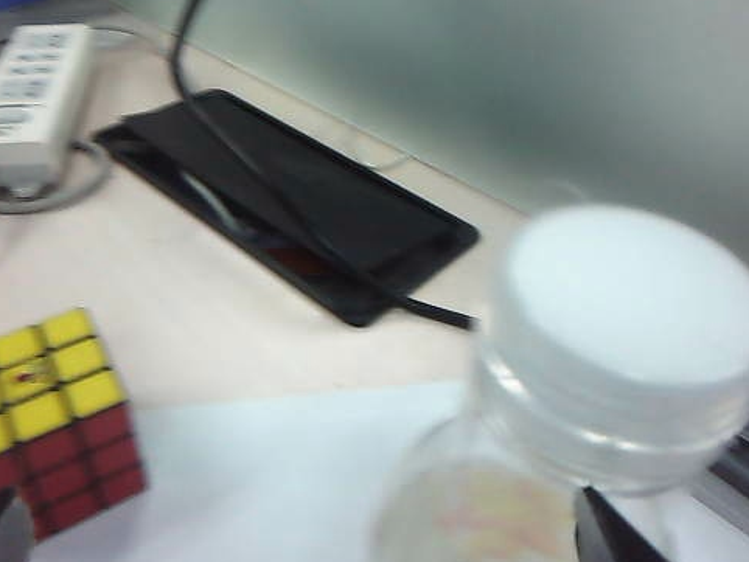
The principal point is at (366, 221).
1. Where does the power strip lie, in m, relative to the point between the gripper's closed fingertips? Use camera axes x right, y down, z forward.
(-0.201, -0.089, 0.327)
